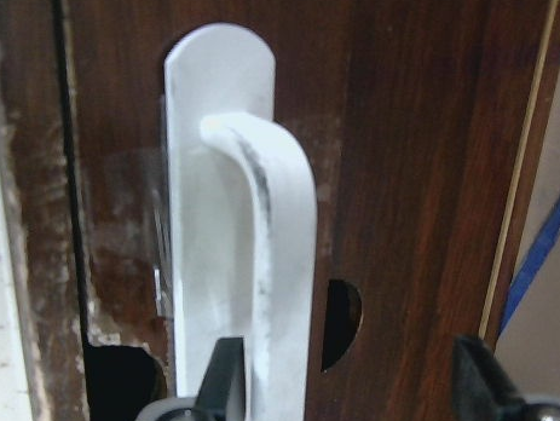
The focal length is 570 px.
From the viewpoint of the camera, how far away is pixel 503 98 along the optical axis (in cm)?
21.2

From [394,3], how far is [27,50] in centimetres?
10.3

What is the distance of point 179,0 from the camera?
0.432 ft

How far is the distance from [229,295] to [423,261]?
3.65 inches

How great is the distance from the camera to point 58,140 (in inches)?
4.98

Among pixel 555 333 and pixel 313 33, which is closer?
pixel 313 33

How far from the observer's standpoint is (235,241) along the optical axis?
0.154 metres

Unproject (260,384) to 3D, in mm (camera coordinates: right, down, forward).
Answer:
(-5, 43, 139)

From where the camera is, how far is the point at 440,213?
215 millimetres

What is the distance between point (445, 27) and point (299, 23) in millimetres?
59

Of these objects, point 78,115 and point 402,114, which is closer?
point 78,115

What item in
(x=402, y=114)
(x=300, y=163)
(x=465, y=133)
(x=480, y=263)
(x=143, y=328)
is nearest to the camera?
(x=300, y=163)

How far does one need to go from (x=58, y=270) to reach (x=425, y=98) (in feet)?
0.411

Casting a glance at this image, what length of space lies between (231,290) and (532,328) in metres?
0.165

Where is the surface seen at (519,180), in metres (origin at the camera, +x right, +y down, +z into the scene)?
(0.101, -0.013, 0.236)

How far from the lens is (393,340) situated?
0.737 feet

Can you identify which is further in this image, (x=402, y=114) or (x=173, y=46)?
(x=402, y=114)

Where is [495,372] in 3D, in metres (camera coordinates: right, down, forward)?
(0.048, 0.036, 0.124)

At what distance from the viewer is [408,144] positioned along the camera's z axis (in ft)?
0.628

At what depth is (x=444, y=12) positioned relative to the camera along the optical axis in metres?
0.181

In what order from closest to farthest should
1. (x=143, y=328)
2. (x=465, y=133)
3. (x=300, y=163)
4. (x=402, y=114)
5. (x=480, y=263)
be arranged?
(x=300, y=163)
(x=143, y=328)
(x=402, y=114)
(x=465, y=133)
(x=480, y=263)

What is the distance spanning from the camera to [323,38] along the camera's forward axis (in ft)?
0.516

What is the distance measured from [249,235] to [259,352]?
0.113ft
